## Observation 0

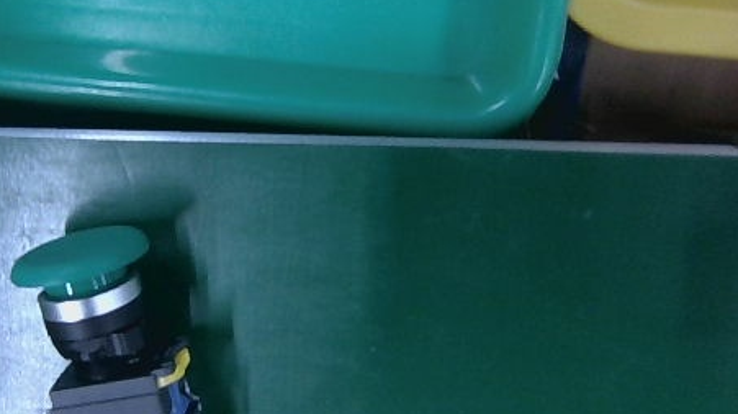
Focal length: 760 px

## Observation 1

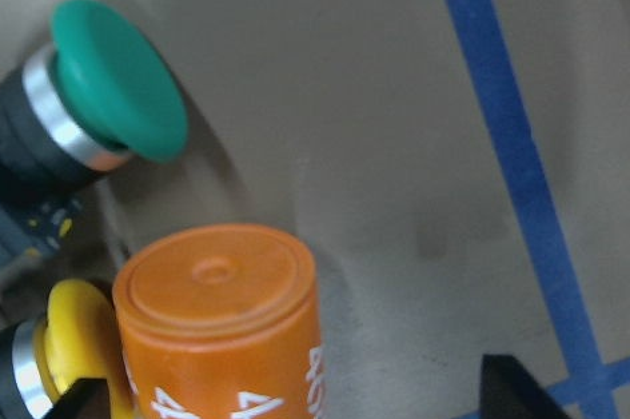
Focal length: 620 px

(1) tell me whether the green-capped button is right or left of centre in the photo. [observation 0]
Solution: Left.
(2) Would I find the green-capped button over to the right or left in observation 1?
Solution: Left.
